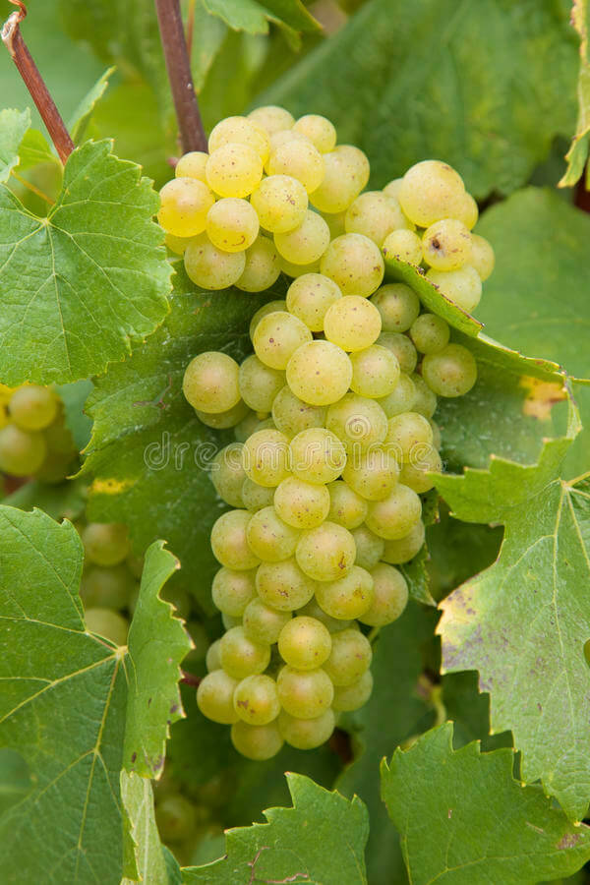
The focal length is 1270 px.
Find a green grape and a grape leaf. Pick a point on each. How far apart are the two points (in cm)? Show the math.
Green grape: pixel (431, 193), depth ≈ 30.9 cm
Grape leaf: pixel (153, 669), depth ≈ 28.7 cm
Difference across the image ≈ 13.0 cm
Depth difference = 30.9 - 28.7 = 2.2 cm
Distance = √(difference across the image² + depth difference²) = √(13.0² + 2.2²) = 13.2 cm
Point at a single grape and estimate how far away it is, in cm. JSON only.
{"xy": [320, 373], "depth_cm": 29.3}
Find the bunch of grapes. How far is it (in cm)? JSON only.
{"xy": [317, 407], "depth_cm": 30.3}
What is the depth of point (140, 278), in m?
0.294
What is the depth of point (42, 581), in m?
0.309
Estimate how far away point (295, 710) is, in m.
0.304
